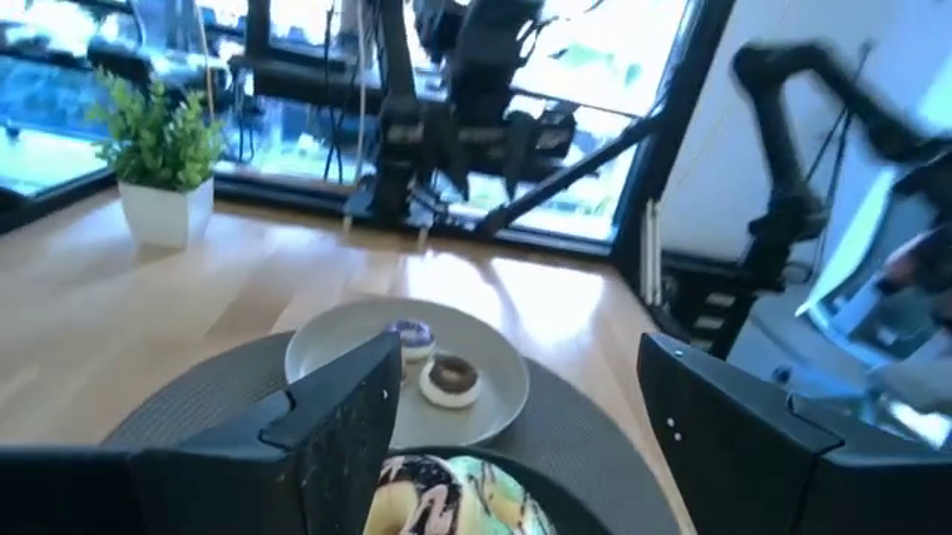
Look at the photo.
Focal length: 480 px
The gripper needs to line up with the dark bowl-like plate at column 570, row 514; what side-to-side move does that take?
4.5 cm right
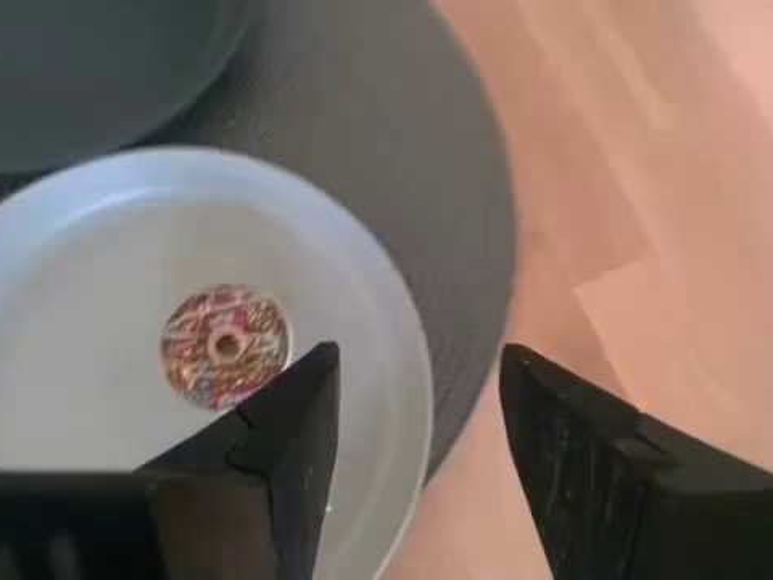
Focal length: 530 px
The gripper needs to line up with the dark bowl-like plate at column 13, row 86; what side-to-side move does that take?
17.4 cm left
